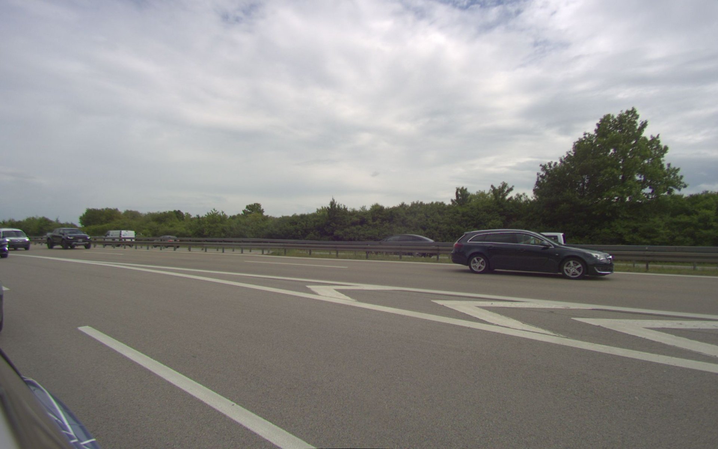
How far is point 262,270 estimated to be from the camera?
14255 mm

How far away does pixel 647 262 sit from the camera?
1351 centimetres

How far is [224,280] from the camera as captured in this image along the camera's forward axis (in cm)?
1103

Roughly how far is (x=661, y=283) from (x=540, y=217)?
2603 cm

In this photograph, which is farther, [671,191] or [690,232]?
[671,191]

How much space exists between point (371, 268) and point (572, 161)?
26.5 metres

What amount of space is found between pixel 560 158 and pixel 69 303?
3711 centimetres

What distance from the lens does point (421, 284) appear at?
33.0ft

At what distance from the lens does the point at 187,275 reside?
12502 mm

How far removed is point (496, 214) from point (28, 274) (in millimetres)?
34430

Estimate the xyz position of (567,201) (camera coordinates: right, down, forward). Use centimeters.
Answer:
(1932, -192, 3375)

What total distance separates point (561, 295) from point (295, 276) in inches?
293

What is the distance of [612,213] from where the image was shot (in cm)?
3274

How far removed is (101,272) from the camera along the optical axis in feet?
45.2

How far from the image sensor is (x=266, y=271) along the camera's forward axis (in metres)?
13.9

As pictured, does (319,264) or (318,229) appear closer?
(319,264)

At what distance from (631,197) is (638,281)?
2325cm

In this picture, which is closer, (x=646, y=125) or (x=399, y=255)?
(x=399, y=255)

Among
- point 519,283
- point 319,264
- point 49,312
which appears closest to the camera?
point 49,312

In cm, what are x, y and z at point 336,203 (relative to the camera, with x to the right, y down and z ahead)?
(-207, -241, 4614)

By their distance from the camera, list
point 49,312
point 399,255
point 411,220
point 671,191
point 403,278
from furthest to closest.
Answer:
point 411,220 → point 671,191 → point 399,255 → point 403,278 → point 49,312

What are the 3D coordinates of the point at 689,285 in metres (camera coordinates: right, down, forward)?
(8.67, 1.56, 9.62)

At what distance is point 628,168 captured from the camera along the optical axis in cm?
2995
